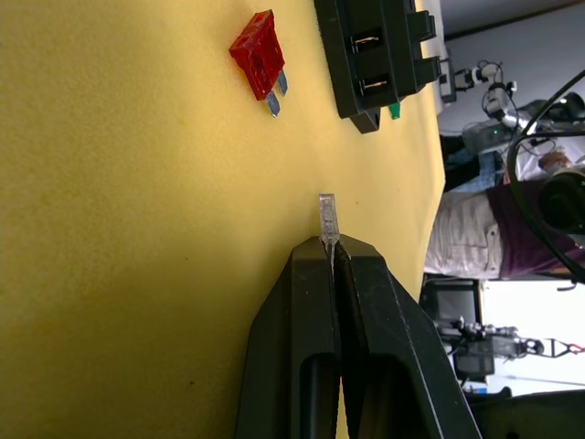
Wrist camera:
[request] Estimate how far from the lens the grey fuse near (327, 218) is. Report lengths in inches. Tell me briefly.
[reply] Looks like 4.2 inches.
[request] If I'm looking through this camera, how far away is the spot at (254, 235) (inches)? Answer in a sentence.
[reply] The camera is 3.4 inches from the spot at (254, 235).
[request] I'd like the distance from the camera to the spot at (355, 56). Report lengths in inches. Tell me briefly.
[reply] 5.7 inches from the camera.
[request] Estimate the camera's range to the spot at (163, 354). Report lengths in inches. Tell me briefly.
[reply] Maybe 2.5 inches.
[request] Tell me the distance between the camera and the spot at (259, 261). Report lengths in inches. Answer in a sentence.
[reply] I'd say 3.4 inches.
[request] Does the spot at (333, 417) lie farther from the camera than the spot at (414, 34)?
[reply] no
